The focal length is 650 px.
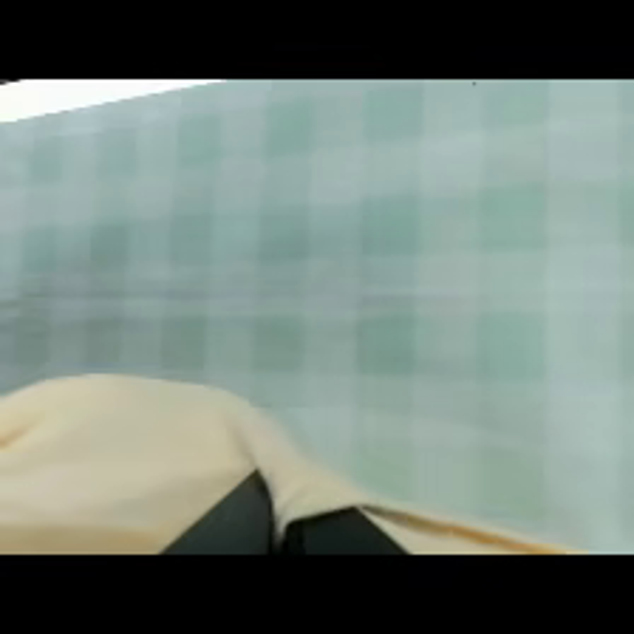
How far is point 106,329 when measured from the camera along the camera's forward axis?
1.772 ft

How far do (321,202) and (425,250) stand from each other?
8.7 cm

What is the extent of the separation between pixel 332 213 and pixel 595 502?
25.1 cm

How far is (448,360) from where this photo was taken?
41.5 cm

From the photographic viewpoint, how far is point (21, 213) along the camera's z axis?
59.7 cm

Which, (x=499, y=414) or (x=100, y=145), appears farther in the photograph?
(x=100, y=145)

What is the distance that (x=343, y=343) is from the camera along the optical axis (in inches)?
17.59

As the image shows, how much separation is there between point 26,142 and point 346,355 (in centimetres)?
37.9

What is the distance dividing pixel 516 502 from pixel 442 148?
0.768ft

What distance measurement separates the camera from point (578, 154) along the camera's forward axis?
39.9cm

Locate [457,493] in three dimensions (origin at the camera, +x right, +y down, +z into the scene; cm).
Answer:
(11.3, 8.8, 40.3)

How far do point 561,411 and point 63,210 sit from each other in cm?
43.7

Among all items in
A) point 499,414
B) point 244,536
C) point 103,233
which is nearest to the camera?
point 244,536

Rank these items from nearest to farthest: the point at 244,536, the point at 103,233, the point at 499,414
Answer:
the point at 244,536 → the point at 499,414 → the point at 103,233

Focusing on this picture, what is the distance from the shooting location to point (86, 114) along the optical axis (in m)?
0.58

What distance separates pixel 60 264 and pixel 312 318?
0.25 m

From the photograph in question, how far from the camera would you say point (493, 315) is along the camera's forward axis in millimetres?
407

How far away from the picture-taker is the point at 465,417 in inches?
15.98

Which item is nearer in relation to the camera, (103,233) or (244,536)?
(244,536)

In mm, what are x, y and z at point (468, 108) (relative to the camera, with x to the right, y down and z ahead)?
(128, -162, 431)

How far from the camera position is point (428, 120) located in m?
0.44

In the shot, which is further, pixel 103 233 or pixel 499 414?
pixel 103 233

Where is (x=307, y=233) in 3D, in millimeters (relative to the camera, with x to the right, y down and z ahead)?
(23, -86, 472)
